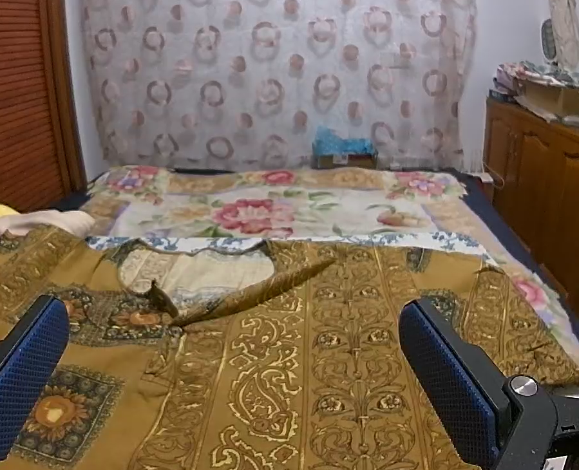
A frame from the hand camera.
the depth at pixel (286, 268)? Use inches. The camera is 17.6in from pixel (286, 268).
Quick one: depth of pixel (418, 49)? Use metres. Around 1.889m.
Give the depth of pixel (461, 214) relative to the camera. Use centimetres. I'd say 120.9cm.
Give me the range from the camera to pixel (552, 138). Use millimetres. Pixel (552, 138) sits about 1392mm away.
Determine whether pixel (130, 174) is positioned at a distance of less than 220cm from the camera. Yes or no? yes
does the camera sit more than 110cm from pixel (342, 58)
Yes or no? yes
